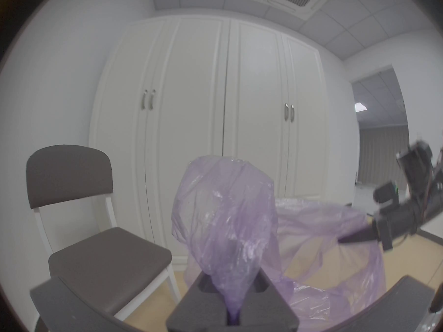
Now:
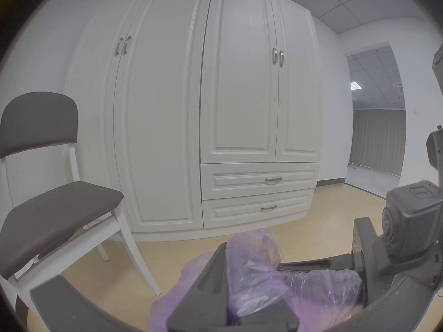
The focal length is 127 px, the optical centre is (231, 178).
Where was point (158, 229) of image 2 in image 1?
[183, 263]
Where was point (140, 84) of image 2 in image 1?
[169, 144]
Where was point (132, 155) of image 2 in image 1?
[163, 206]
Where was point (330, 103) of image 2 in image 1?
[335, 133]
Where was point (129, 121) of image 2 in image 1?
[161, 177]
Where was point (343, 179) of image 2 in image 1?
[350, 205]
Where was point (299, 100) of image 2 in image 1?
[306, 151]
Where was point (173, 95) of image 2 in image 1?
[199, 157]
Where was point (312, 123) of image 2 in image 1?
[318, 169]
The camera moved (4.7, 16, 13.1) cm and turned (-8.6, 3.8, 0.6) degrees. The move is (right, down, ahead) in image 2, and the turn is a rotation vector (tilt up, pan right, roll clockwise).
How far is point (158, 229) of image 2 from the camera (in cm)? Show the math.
In image 1: (183, 263)
Lens distortion: too large to triangulate
Depth ≈ 60.3 cm
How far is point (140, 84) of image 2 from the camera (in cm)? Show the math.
In image 1: (169, 144)
Lens distortion: too large to triangulate
Depth ≈ 39.3 cm
